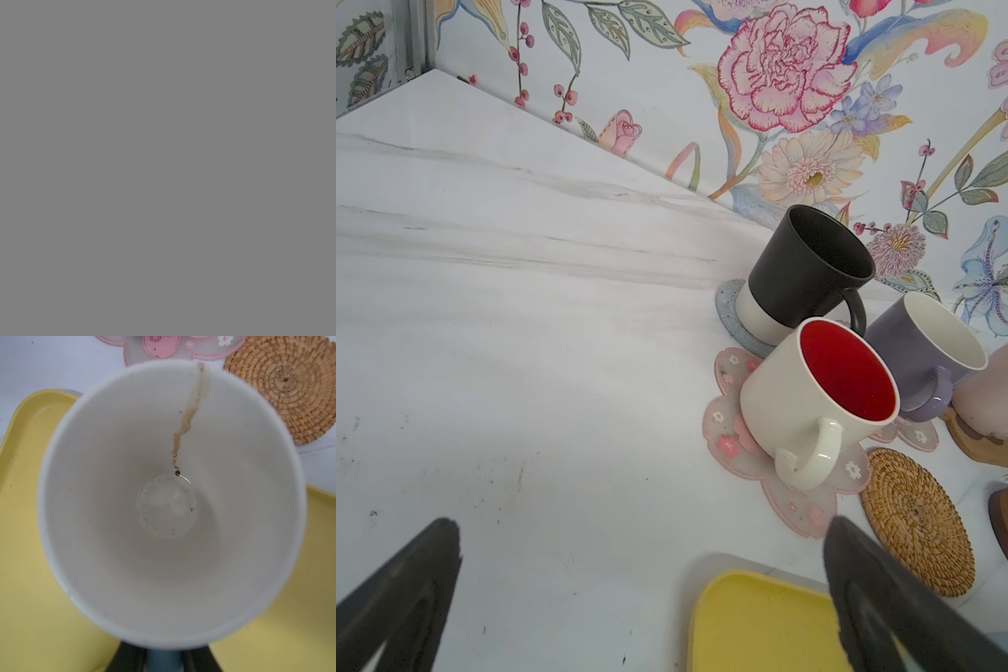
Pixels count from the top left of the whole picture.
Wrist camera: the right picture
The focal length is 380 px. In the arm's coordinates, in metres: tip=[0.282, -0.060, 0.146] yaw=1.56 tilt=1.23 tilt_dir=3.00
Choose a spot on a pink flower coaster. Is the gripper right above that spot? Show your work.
Pink flower coaster: pixel (808, 505)
Spot straight below the gripper: (542, 620)
Gap right in the image: about 0.188 m
Gap up in the image: about 0.072 m
Image right, in the arm's axes = (cos(yaw), sin(yaw)) = (cos(1.56), sin(1.56)) = (0.011, 1.000)
Image up, in the arm's axes = (-sin(yaw), cos(yaw)) = (-1.000, 0.011)
Move = gap right * image right + gap up * image up = 0.188 * (0.011, 1.000) + 0.072 * (-1.000, 0.011) = (-0.070, 0.189) m
Target = tip + move = (0.282, -0.060) + (-0.070, 0.189) = (0.212, 0.129) m
Length of the move = sqrt((-0.070)^2 + 0.189^2) = 0.202 m
Lined up (within 0.02 m)? 0.202 >= 0.02, so no
